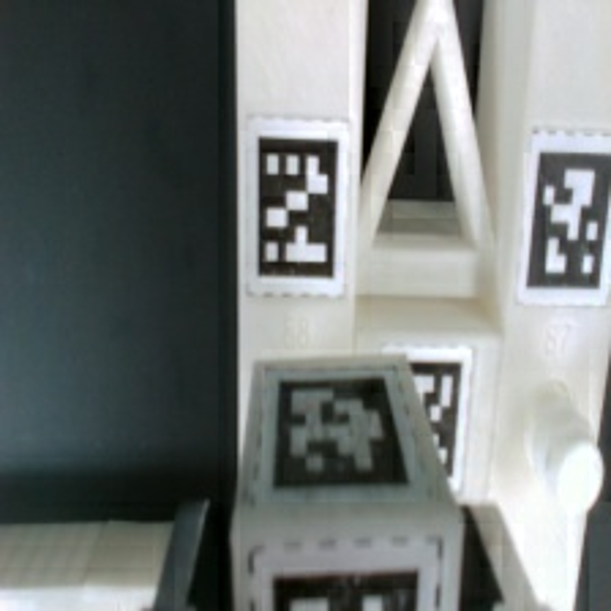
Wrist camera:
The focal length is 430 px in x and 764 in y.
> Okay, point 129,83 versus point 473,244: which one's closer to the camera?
point 473,244
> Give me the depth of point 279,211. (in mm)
109
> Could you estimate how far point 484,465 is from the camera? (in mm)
124
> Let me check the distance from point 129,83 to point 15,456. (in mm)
129
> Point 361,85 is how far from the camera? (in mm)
107
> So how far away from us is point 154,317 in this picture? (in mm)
216
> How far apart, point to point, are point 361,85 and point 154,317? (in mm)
146
